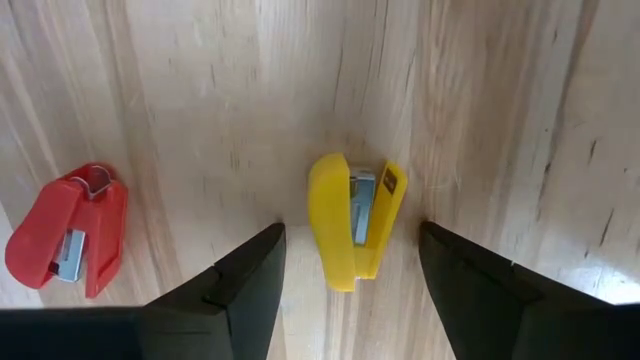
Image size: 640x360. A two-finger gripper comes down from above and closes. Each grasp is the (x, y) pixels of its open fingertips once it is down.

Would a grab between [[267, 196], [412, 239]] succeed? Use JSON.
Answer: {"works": true}

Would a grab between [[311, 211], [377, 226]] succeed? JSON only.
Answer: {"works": false, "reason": "too_narrow"}

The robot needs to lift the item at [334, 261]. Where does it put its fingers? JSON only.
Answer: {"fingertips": [[262, 194], [418, 238]]}

